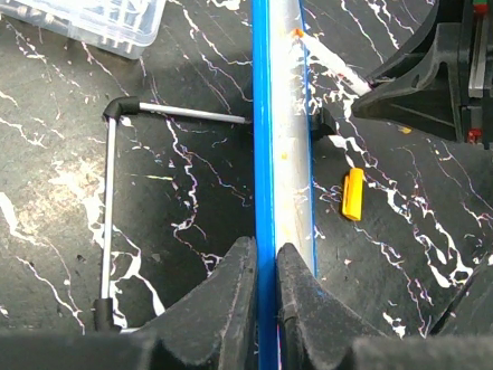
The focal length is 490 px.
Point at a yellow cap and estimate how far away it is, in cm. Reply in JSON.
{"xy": [352, 199], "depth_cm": 38.7}
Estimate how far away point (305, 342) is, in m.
0.072
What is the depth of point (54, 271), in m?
0.292
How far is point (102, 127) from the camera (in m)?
0.321
